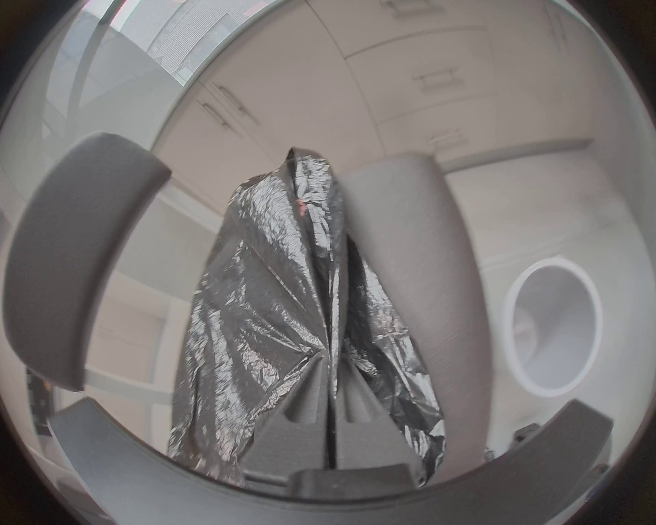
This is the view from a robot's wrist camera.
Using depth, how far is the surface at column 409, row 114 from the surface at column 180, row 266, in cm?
97.1 cm.
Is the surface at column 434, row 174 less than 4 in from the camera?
No.
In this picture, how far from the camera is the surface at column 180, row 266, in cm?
56.6 cm.
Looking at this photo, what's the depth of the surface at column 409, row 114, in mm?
418 mm.
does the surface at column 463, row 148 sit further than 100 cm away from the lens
No.
